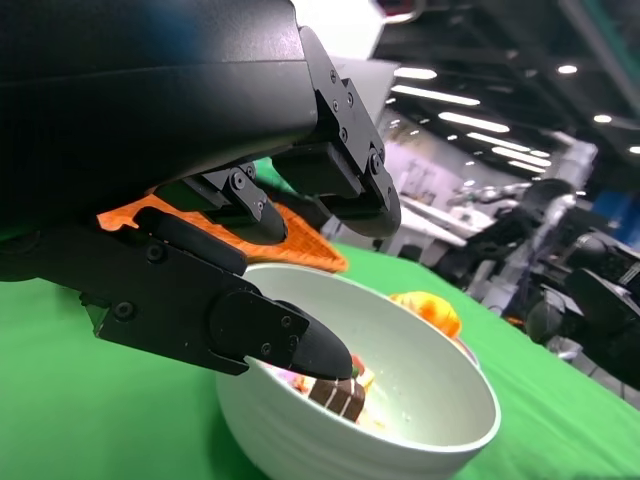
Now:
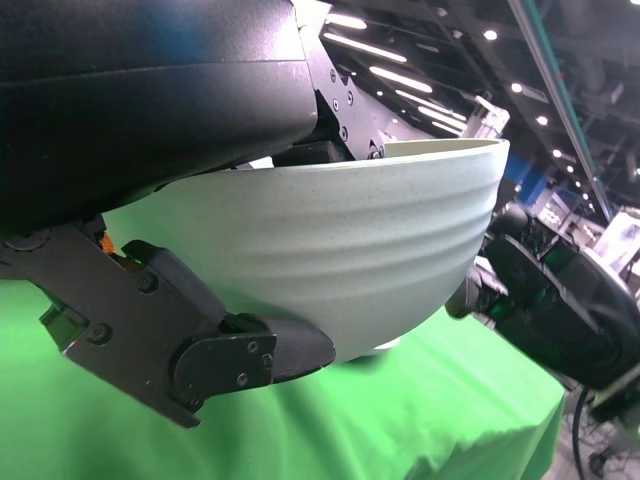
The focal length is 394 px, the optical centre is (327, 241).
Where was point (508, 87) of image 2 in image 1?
[591, 119]
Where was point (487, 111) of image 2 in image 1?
[568, 145]
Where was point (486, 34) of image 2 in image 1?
[561, 69]
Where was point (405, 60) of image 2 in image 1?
[476, 103]
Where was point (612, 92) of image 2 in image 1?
out of view
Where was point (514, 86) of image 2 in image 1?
[598, 117]
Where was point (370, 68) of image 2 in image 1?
[440, 114]
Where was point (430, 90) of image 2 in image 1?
[506, 130]
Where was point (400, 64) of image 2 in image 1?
[471, 108]
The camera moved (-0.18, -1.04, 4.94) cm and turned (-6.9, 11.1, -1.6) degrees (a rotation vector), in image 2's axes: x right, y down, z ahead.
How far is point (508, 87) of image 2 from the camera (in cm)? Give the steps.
Same point in image 1: (591, 119)
Lens distortion: small
With the camera's turn undone = (591, 119) rotated by (6.9, -11.1, 1.6) degrees = (504, 87)
Parallax in x = 504 - 508 = -4 px, too small to triangulate
Depth ≈ 531.3 cm
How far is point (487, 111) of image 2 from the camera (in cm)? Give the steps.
Same point in image 1: (568, 145)
Lens distortion: small
With the camera's turn undone = (568, 145) rotated by (6.9, -11.1, 1.6) degrees = (482, 110)
Parallax in x = 482 - 487 = -5 px, too small to triangulate
Depth ≈ 266.6 cm
